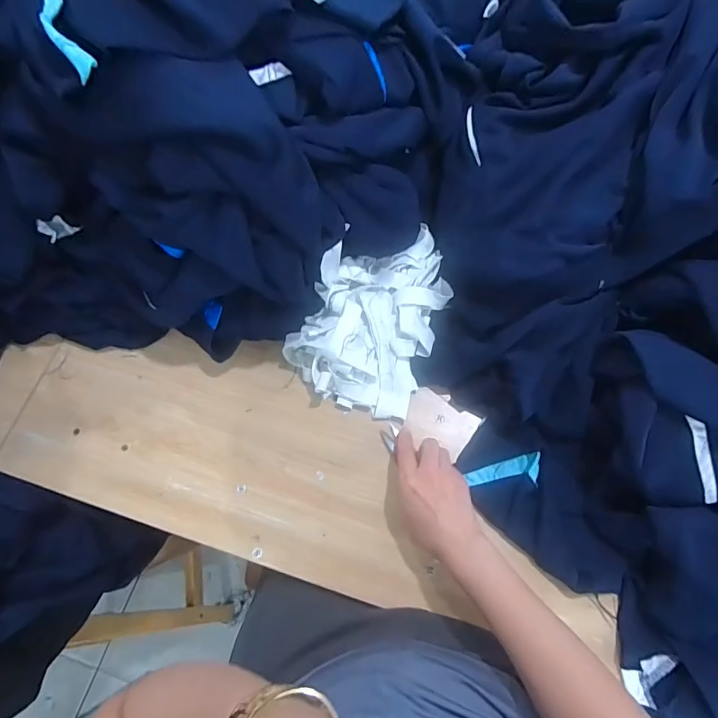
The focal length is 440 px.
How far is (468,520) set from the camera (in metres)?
0.420

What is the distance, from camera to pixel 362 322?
530 mm

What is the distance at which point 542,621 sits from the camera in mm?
341

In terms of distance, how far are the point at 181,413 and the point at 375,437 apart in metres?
0.244

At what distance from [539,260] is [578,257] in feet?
0.128

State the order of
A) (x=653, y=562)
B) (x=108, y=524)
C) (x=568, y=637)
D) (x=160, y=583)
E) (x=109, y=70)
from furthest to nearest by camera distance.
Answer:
(x=160, y=583), (x=108, y=524), (x=653, y=562), (x=109, y=70), (x=568, y=637)

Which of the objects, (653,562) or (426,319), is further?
(426,319)

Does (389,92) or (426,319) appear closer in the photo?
(389,92)

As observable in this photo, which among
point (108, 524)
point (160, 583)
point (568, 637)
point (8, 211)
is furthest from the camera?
point (160, 583)

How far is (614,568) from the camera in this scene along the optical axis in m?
0.446

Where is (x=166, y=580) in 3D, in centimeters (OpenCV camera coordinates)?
(-53.2, 62.3, 120.4)

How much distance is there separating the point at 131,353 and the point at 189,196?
0.889 ft

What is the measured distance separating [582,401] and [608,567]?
0.181 metres

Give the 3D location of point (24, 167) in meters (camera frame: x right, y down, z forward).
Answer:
(-0.326, -0.185, 0.460)

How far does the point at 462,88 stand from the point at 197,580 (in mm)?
1078

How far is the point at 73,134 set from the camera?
409 mm

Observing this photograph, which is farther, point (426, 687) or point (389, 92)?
point (389, 92)

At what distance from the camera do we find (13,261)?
510 mm

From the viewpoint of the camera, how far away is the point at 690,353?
406 millimetres

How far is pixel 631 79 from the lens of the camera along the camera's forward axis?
47.5 centimetres

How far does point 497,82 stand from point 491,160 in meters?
0.097

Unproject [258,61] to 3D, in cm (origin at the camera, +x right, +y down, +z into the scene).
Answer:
(-9.1, -27.1, 43.0)

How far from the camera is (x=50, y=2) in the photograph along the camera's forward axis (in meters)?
0.380
